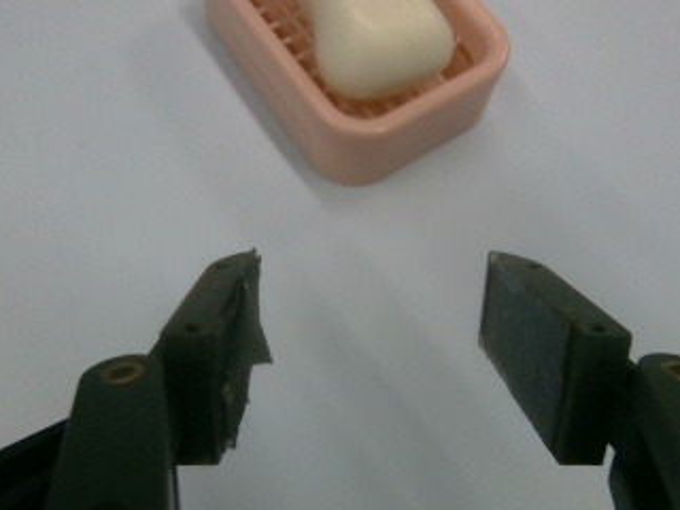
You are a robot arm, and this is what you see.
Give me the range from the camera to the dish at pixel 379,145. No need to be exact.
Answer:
16 centimetres
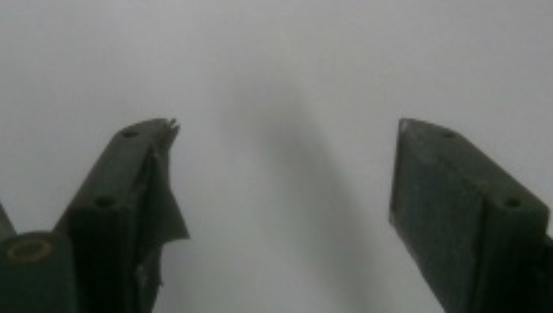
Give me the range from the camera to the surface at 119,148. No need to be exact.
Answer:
9 centimetres
